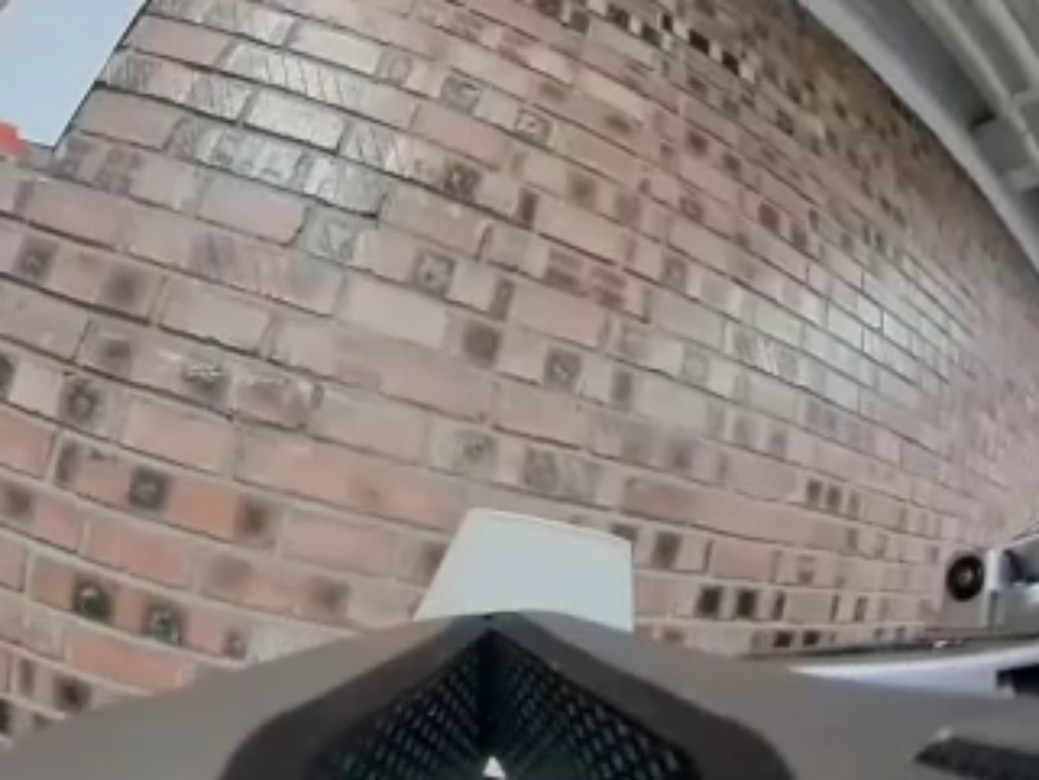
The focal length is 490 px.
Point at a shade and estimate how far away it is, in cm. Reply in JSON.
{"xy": [532, 568], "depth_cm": 33.6}
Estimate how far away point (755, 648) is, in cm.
59.5
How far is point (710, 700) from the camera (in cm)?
6.2
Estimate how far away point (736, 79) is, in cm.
72.5
